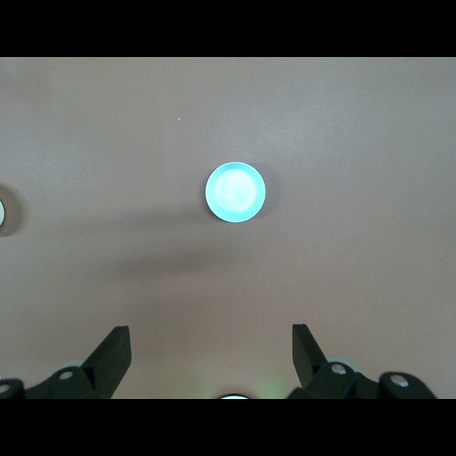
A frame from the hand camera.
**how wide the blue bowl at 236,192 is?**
roughly 124 mm

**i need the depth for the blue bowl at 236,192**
roughly 588 mm

